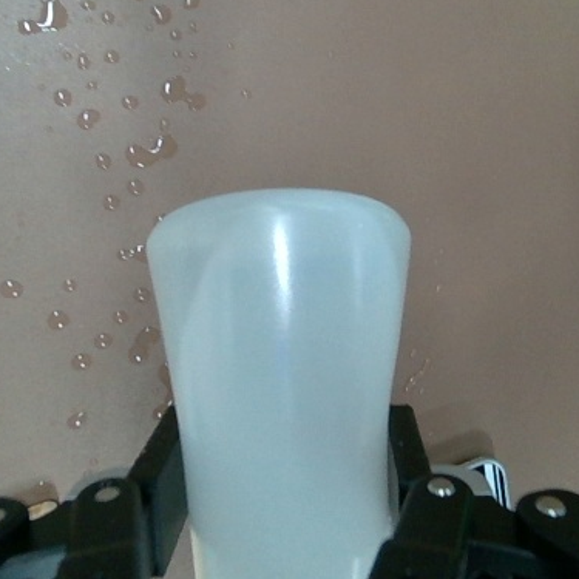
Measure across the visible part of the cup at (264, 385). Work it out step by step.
True size ≈ 5.4 cm
Opposite edges: (172, 385), (391, 385)
Size in the image = 391 − 172 = 219 px
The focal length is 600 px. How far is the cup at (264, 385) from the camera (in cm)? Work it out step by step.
Depth = focal length × true size / size in the image = 600 × 5.4 / 219 = 14.8 cm
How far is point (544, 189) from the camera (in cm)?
45.2
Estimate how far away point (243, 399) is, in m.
0.14
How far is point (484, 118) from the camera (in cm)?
42.6
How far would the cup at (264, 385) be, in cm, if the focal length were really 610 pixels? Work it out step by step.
Depth = focal length × true size / size in the image = 610 × 5.4 / 219 = 15.0 cm
